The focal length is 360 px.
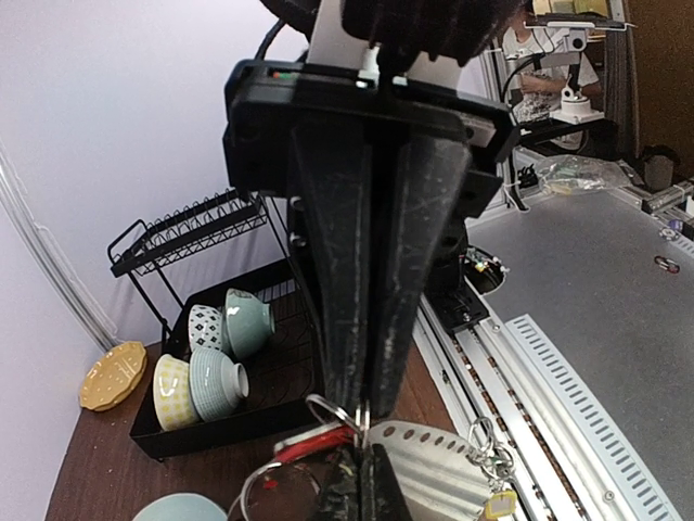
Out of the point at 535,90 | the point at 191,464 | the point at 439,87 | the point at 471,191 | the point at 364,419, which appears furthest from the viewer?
the point at 535,90

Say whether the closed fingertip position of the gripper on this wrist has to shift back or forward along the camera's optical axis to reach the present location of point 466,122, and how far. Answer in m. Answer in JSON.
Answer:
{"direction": "forward", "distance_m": 0.018}

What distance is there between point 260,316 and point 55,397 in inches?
19.57

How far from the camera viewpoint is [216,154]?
622mm

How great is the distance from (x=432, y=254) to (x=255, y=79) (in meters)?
0.073

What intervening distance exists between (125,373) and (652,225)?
3.580 ft

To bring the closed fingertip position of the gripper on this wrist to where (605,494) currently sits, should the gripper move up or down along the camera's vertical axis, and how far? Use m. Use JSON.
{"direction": "down", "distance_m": 0.164}

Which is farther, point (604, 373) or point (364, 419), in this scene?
point (604, 373)

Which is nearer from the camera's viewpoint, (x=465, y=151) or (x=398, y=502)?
(x=398, y=502)

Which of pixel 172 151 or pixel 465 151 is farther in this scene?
pixel 172 151

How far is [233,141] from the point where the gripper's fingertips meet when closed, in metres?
0.101

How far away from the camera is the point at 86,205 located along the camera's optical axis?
0.608 meters

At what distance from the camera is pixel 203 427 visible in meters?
0.400

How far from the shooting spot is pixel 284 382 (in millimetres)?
522

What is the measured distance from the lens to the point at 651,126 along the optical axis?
1796mm

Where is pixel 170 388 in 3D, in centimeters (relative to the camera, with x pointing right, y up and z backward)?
(-24.9, -15.5, -42.7)

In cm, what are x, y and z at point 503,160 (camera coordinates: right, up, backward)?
(5.5, 4.2, -12.5)

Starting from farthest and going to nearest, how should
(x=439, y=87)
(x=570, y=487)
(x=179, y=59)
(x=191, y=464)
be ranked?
(x=179, y=59) → (x=191, y=464) → (x=570, y=487) → (x=439, y=87)

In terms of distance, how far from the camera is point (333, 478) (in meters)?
0.072

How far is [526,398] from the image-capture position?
0.379 metres

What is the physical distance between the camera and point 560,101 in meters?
1.102

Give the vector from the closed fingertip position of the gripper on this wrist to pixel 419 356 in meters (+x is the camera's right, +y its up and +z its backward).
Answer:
(0.084, -0.066, -0.399)

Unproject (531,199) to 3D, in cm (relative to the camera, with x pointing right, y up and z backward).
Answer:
(38.5, 15.9, -73.4)

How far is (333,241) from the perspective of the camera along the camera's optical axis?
3.49 inches

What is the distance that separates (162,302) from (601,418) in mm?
820

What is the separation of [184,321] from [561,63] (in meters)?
0.951

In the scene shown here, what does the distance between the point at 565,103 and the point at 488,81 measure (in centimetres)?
69.2
